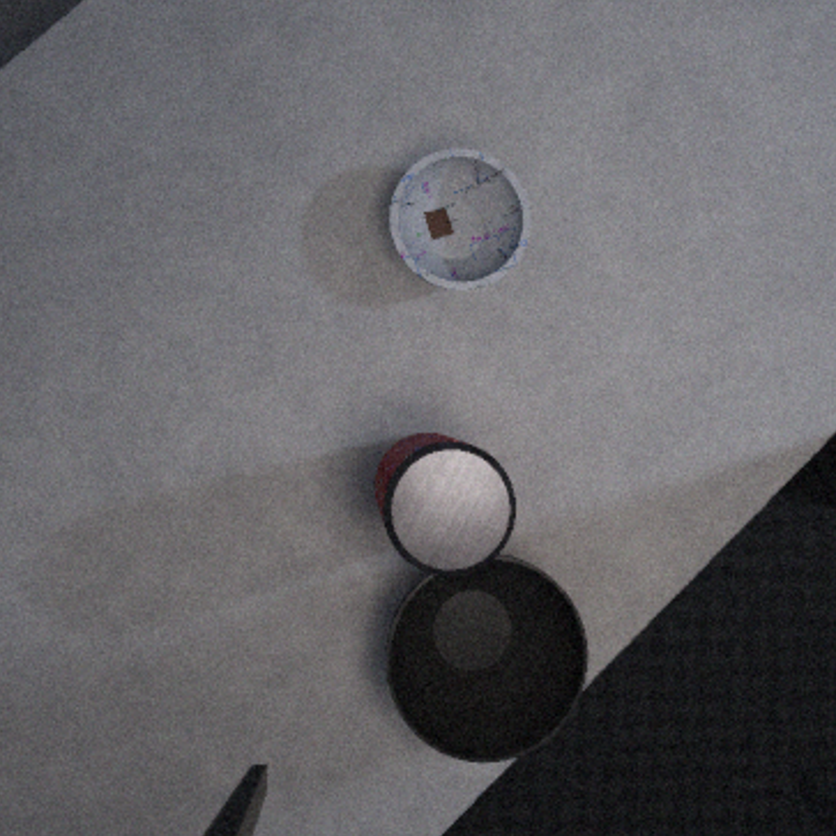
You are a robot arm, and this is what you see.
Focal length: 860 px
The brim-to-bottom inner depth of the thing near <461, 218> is 32 millimeters.
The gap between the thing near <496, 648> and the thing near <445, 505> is 4 millimeters.
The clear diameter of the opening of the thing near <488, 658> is 109 millimeters.
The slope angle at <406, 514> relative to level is 0 degrees.
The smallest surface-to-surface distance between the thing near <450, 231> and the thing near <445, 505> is 86 millimeters.
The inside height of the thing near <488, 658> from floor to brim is 58 millimeters.
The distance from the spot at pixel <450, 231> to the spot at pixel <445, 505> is 197 millimeters.
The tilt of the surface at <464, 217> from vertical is 88 degrees.
